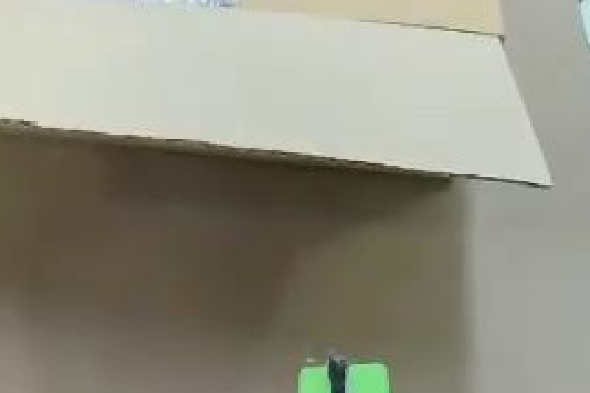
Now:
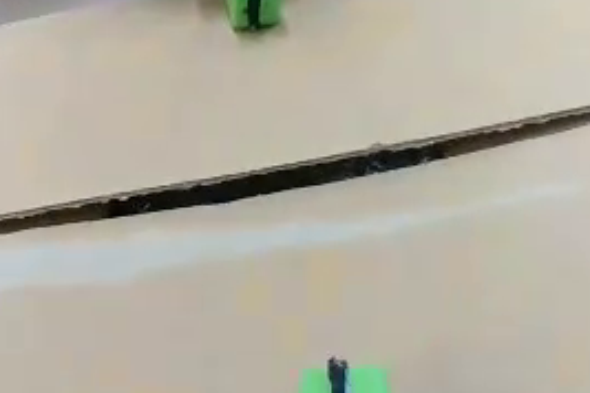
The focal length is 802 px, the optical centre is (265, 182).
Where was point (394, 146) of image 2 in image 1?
out of view
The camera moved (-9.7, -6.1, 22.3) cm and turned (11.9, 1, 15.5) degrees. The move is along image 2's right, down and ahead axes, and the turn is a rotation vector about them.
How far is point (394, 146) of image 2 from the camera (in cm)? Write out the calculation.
In image 1: out of view, so can't triangulate
Depth: about 22.5 cm
